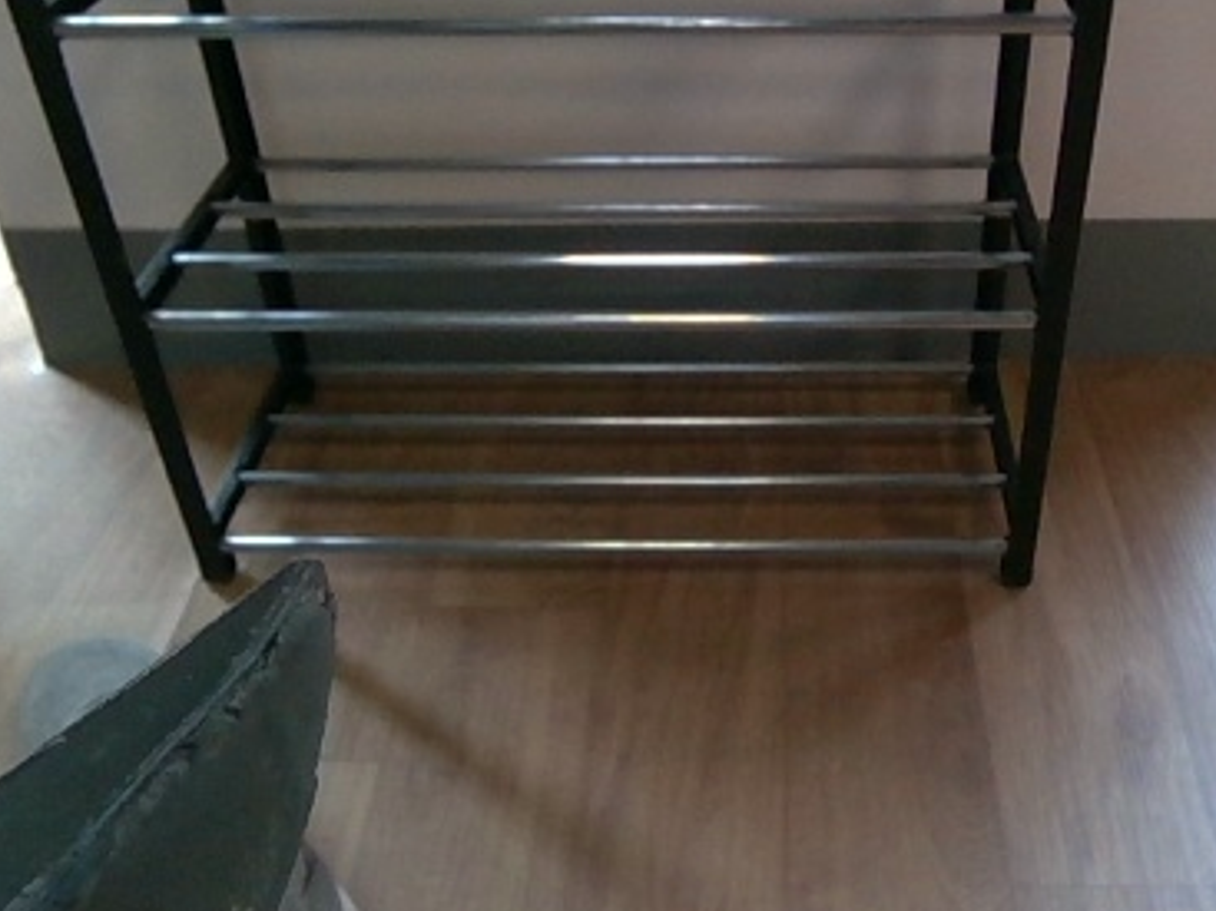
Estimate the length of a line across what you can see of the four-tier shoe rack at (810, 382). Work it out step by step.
Actual span ≈ 47.2 cm
Edges: (21, 44), (1105, 44)
Span in the image = 1105 − 21 = 1084 px
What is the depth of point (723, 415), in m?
0.922
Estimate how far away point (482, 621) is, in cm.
76.7
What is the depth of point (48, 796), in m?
0.072
